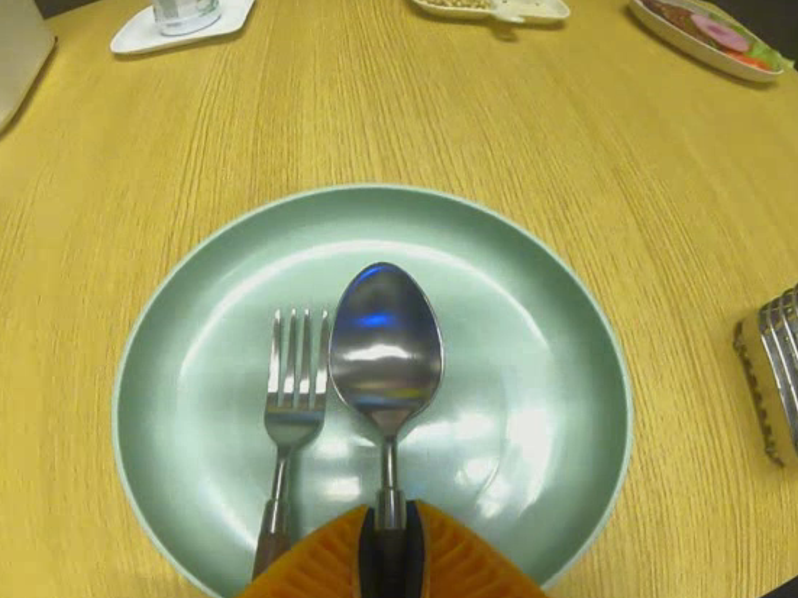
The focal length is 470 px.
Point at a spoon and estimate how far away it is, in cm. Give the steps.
Position in the image: (387, 338)
Edges: (341, 396), (432, 396)
Size in pixels = 432 - 341 = 91 px
Physical size ≈ 3.1 cm
Depth = focal length × physical size / size in pixels = 470 × 3.1 / 91 = 16.0 cm
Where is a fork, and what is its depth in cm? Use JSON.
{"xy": [297, 352], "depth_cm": 18.3}
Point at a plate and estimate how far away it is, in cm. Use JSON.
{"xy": [516, 442], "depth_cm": 17.2}
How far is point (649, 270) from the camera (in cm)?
21.9
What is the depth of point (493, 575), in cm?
9.6
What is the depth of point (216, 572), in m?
0.131
